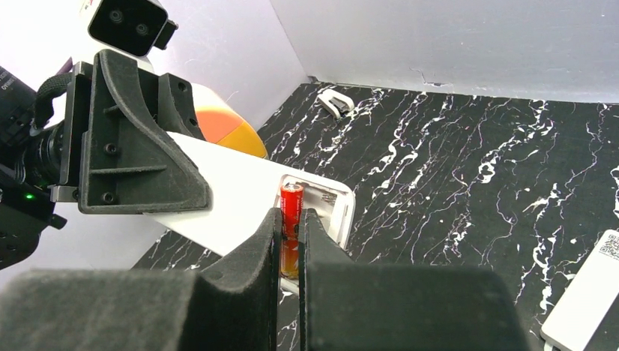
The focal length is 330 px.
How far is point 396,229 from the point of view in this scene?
19.82 inches

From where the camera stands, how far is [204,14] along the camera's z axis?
71.5 cm

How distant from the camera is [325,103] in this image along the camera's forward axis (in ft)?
2.54

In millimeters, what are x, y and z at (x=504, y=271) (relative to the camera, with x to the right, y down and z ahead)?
(244, 120, 401)

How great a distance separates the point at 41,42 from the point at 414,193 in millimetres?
667

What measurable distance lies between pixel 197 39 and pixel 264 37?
18.4 centimetres

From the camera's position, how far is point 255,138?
0.58 m

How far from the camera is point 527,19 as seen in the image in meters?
0.50

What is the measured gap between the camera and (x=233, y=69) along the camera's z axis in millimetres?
797

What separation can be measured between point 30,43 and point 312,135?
20.87 inches

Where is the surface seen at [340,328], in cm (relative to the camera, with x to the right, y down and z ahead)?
(0.3, 1.4, 3.0)

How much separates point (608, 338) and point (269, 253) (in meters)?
0.41

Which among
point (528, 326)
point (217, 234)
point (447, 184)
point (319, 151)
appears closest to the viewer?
point (217, 234)

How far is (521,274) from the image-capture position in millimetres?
392

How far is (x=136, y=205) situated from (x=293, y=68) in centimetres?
81.7

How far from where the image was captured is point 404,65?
714 mm

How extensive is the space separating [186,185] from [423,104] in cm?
60.1

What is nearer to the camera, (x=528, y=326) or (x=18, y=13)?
(x=528, y=326)

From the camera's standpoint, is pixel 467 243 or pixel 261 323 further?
pixel 467 243

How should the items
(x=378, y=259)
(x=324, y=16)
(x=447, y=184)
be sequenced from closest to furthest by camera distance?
(x=378, y=259) < (x=447, y=184) < (x=324, y=16)

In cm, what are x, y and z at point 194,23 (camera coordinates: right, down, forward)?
(-25.0, -33.0, 70.4)

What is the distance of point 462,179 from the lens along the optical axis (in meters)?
0.52
